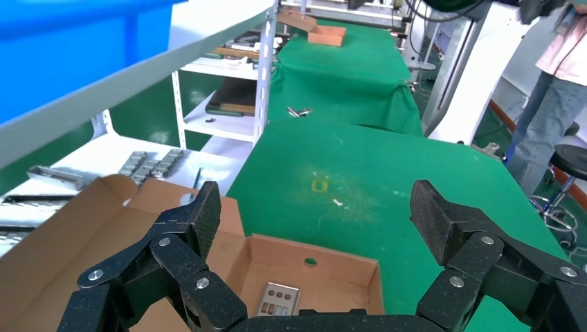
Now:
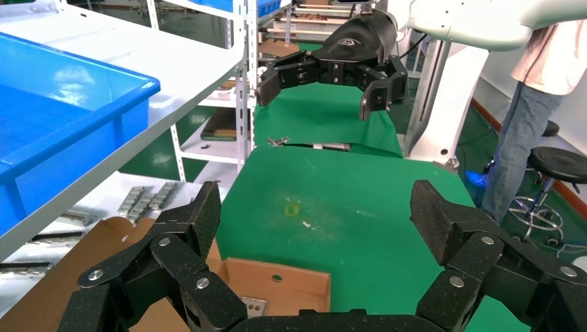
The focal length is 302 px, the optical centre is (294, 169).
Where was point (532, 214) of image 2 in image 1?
[546, 214]
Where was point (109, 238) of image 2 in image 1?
[108, 199]
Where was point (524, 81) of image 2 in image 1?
[554, 73]
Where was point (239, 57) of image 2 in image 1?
[270, 4]
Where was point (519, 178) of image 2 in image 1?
[539, 176]
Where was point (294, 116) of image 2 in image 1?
[310, 91]
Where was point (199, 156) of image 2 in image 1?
[204, 130]
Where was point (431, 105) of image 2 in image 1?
[452, 92]
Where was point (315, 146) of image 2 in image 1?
hidden
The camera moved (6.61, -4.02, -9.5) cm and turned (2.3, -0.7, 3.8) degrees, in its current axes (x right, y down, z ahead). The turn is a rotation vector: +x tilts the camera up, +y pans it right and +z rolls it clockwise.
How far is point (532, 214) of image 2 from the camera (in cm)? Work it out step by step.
Match in image 1: (546, 214)
Lens distortion: small
Corrected for the turn = (546, 214) rotated by (-2.3, 0.7, -3.8) degrees = (557, 210)
Disparity in x = 557 - 532 = 25 px
Pixels from centre = 557 - 294 = 263 px
Depth = (focal length * move right - pixels from centre * move ahead) / disparity = (302 * 6.61 - 263 * (-9.5)) / 25 = (1996.22 - (-2498.5)) / 25 = 4494.72 / 25 = 179.8 cm
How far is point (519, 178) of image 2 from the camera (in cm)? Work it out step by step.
Match in image 1: (539, 176)
Lens distortion: small
Corrected for the turn = (539, 176) rotated by (-2.3, 0.7, -3.8) degrees = (546, 172)
Disparity in x = 546 - 519 = 27 px
Pixels from centre = 546 - 294 = 252 px
Depth = (focal length * move right - pixels from centre * move ahead) / disparity = (302 * 6.61 - 252 * (-9.5)) / 27 = (1996.22 - (-2394)) / 27 = 4390.22 / 27 = 162.6 cm
